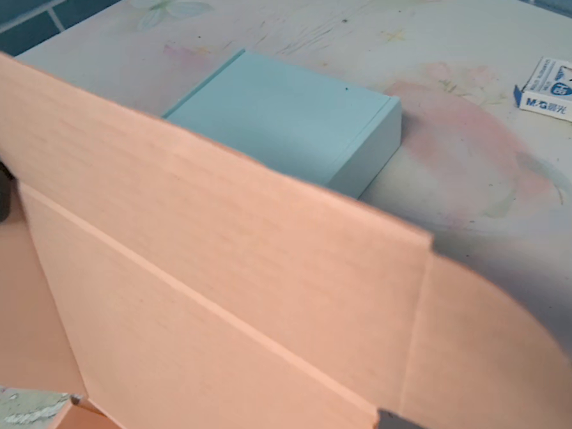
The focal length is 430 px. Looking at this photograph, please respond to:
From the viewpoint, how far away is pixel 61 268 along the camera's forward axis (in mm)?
159

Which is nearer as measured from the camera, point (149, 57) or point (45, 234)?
point (45, 234)

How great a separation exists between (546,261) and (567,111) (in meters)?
0.13

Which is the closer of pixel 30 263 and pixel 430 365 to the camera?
pixel 430 365

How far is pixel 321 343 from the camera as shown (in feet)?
0.28

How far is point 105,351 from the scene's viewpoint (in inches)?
6.49

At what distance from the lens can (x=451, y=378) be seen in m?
0.07

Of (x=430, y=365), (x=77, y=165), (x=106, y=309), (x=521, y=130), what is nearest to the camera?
(x=430, y=365)

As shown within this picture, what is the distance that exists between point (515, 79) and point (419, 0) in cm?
16.1

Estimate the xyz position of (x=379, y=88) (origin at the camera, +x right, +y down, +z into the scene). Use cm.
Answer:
(8.7, -10.3, 39.8)

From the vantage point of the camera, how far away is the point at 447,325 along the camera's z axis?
63 mm

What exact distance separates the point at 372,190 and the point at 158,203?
0.24 meters

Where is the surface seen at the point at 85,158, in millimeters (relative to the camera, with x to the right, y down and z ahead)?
(-49, -12, 121)

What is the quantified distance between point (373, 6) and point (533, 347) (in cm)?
49.2

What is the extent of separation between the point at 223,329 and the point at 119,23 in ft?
1.80

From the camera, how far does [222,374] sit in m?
0.12

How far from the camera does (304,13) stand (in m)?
0.51

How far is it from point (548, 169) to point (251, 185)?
29.3cm

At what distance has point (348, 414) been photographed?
0.09 metres

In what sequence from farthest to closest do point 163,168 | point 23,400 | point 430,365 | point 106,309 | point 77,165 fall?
point 23,400, point 106,309, point 77,165, point 163,168, point 430,365

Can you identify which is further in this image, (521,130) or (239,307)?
(521,130)

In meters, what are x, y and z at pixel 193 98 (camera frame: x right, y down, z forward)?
(-0.068, -0.081, 0.368)

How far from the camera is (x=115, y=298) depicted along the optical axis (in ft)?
0.47
